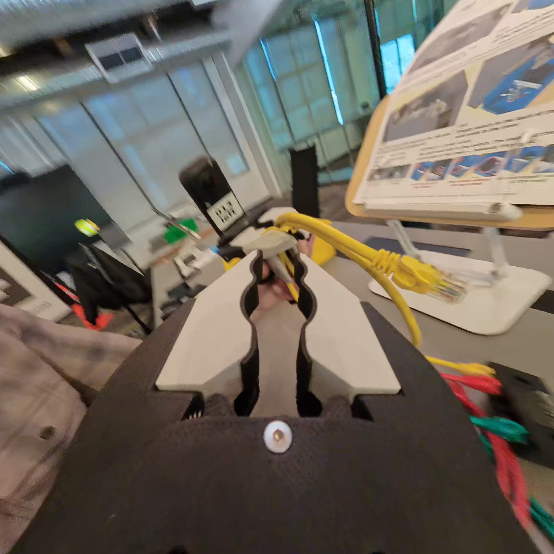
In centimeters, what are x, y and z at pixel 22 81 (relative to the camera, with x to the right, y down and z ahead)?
(-323.5, -248.6, 295.6)

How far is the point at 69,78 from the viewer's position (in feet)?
10.29

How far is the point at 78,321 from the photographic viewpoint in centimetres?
316.1

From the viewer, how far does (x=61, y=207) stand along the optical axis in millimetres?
2908

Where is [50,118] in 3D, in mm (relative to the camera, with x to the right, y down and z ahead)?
(-3581, -2512, 3682)

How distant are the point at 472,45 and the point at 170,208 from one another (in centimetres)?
526.2

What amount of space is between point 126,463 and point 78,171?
18.194ft

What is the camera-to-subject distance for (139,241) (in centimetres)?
469.5

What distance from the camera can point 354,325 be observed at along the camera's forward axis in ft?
0.27

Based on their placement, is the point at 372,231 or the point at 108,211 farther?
the point at 108,211

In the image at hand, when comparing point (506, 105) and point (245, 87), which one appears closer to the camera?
point (506, 105)

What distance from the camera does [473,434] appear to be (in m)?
0.05

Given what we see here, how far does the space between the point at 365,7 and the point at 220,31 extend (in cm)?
382.3

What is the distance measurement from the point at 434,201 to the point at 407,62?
6.41 m

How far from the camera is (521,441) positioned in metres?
0.20

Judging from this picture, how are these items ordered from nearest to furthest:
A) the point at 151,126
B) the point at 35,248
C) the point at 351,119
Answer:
1. the point at 35,248
2. the point at 151,126
3. the point at 351,119

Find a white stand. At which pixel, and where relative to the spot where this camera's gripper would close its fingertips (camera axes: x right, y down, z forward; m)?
[467, 305], offset (0.302, 0.061, 0.216)

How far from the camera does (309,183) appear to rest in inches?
51.05

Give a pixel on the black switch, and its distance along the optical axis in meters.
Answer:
(527,398), 0.230 meters
